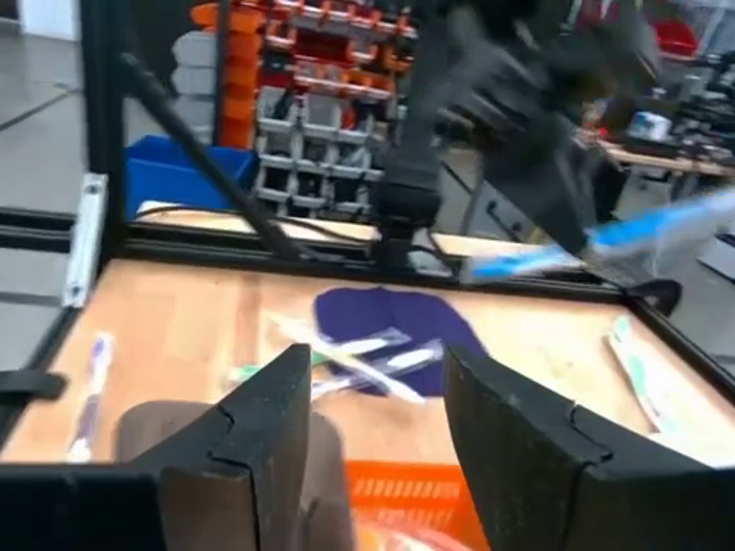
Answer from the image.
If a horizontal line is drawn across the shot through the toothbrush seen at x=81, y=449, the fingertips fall above it.
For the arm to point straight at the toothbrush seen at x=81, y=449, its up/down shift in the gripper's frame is 7.6 inches down.
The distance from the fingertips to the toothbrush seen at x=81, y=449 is 13.4 inches.
